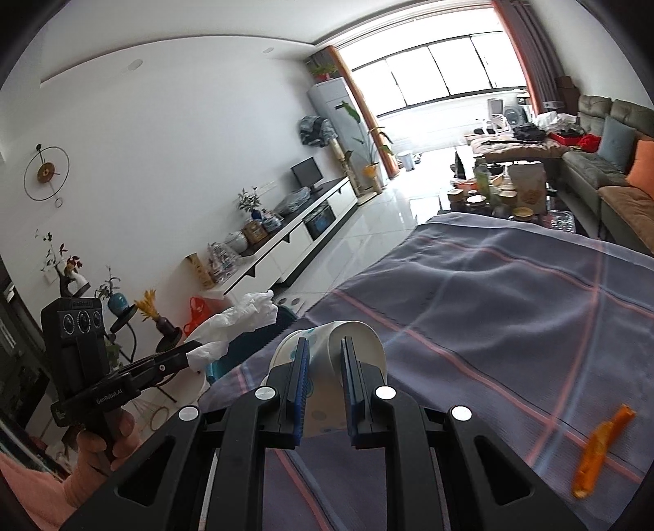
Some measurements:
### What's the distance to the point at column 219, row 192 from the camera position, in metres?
1.93

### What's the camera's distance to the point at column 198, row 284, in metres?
1.77

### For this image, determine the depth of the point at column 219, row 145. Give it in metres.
1.90

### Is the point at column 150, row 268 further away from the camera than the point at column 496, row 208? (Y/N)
Y

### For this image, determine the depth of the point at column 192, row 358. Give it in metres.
0.17

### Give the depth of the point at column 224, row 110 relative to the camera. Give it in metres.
1.90

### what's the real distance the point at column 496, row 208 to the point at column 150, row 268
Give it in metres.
2.05

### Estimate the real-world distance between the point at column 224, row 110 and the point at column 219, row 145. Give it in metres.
0.44

